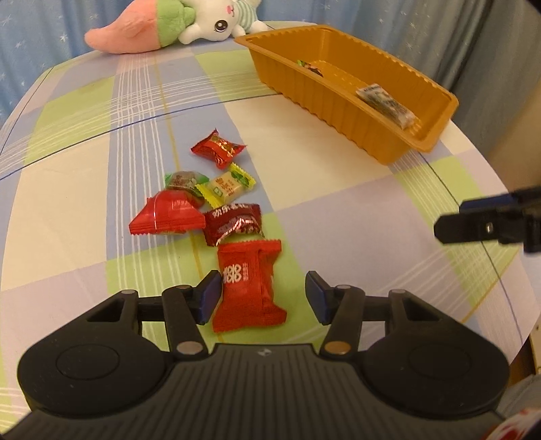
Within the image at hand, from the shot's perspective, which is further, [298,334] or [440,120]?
[440,120]

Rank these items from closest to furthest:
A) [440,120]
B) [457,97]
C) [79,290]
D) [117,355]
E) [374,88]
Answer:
[117,355] → [79,290] → [440,120] → [374,88] → [457,97]

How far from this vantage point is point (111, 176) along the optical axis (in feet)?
0.72

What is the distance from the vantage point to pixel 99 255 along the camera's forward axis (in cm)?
17.7

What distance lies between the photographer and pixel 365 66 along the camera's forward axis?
1.128 feet

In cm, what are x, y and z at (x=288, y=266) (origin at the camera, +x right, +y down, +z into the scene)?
(1.8, 3.9, 18.8)

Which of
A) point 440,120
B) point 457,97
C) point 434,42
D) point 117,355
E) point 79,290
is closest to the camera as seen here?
point 117,355

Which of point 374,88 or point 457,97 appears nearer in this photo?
point 374,88

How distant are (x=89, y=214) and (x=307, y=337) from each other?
0.21 m

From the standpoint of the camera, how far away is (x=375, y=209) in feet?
0.74

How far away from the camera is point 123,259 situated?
0.18 meters

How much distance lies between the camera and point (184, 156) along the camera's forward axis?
24.0 centimetres

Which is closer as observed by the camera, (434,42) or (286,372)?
(286,372)

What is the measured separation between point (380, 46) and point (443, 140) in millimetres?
672

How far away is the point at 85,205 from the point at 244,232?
0.16 m

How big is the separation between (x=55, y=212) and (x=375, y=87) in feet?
1.43

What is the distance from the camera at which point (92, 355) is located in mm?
48

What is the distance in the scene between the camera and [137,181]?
219 mm

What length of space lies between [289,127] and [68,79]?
46.7 cm

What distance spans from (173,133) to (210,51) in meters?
0.24

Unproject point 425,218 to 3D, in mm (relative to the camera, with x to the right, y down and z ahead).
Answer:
(167, 4, 224)

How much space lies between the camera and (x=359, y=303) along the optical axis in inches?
3.37

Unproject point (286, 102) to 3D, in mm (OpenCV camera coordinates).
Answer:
(28, -145, 305)
